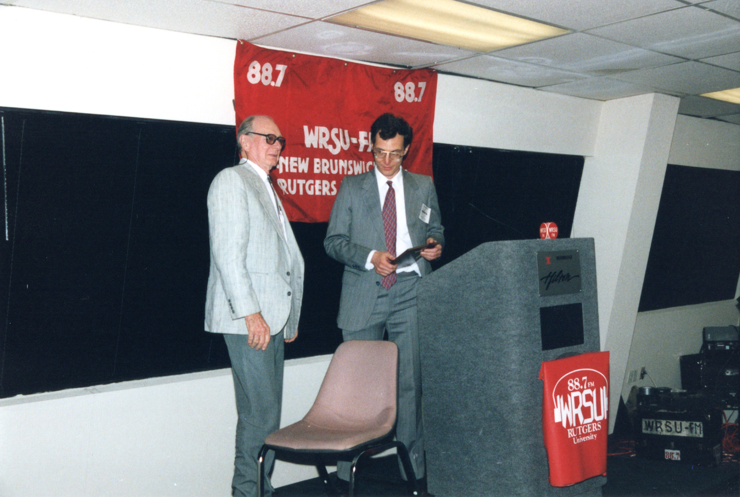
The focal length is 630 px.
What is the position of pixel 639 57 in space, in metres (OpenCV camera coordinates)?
(1.54, -1.09, 3.62)

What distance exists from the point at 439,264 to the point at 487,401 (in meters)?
1.93

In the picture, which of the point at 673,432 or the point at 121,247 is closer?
the point at 121,247

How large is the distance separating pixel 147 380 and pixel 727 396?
451cm

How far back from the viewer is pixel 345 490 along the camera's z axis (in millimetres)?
3074

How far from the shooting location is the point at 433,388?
252cm

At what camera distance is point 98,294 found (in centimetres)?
282

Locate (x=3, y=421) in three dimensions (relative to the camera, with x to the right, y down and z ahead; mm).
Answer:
(-1480, 700, 2557)

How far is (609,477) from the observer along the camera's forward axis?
383 cm

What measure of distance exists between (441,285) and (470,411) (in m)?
0.49

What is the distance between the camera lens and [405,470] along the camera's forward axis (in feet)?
8.12

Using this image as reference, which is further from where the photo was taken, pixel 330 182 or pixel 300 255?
pixel 330 182

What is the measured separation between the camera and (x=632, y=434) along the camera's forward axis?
15.2 ft

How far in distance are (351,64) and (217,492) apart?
2365 millimetres

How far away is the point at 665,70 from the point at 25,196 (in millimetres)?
3654

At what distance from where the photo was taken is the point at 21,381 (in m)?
2.65

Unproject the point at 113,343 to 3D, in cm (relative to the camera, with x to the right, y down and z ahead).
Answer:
(-117, 43, 288)

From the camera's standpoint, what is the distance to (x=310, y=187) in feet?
11.1

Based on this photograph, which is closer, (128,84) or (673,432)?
(128,84)

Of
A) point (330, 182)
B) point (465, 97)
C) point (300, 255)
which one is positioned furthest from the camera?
point (465, 97)

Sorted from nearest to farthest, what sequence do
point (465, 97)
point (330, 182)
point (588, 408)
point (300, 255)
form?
1. point (588, 408)
2. point (300, 255)
3. point (330, 182)
4. point (465, 97)

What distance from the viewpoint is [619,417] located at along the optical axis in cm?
486

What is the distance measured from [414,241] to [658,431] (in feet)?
7.72
